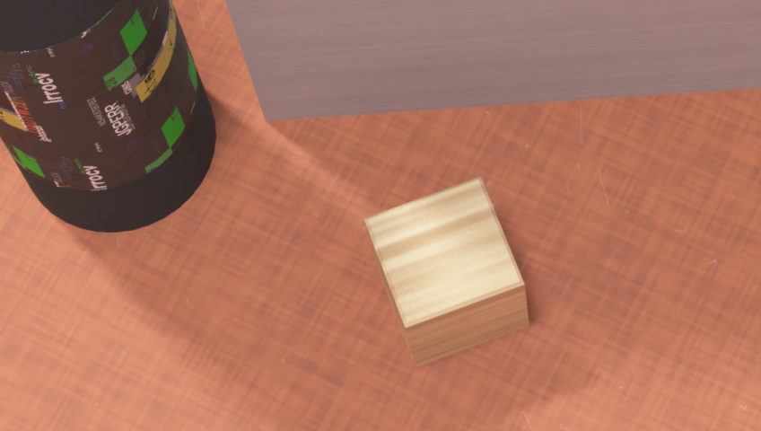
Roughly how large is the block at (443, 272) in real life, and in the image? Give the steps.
True span ≈ 4.5 cm
Edges: (387, 293), (510, 249)
Span in pixels = √((510 − 387)² + (293 − 249)²) = 131 px
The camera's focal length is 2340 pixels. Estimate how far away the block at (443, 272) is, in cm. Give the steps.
Depth = focal length × true span / span in pixels = 2340 × 4.5 / 131 = 80.4 cm
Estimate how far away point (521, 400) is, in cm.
84.4
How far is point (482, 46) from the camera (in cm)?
84.5
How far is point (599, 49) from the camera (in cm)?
85.0
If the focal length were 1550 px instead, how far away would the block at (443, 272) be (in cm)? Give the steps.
Depth = focal length × true span / span in pixels = 1550 × 4.5 / 131 = 53.2 cm
